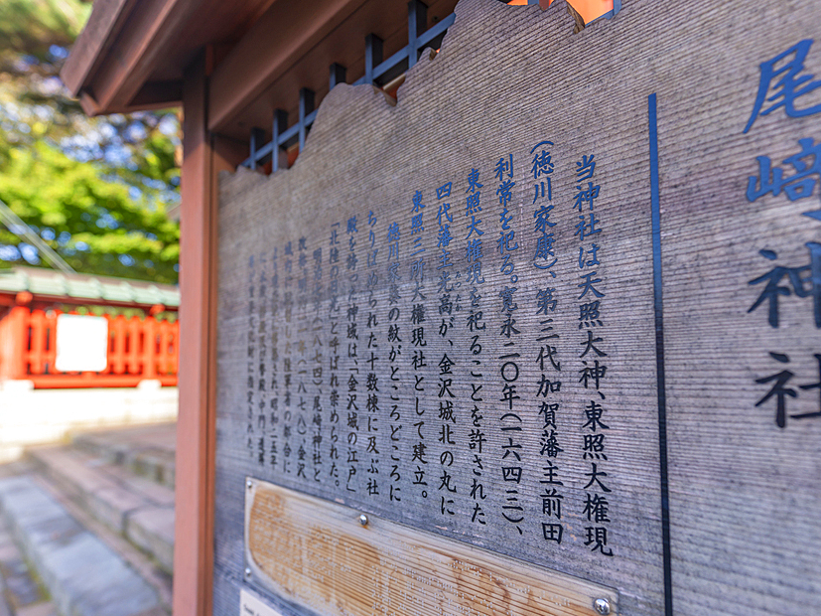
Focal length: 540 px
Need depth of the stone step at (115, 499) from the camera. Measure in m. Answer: Roughly 3.35 m
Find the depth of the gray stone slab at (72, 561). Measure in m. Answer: Roughly 2.88 m
